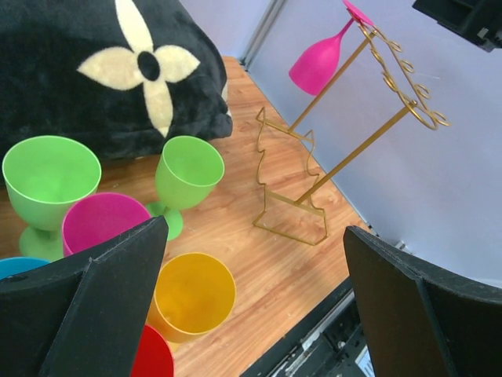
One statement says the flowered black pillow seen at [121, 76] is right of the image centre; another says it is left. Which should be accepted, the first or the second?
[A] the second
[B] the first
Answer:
[A]
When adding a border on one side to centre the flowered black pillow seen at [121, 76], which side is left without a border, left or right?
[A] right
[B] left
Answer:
[A]
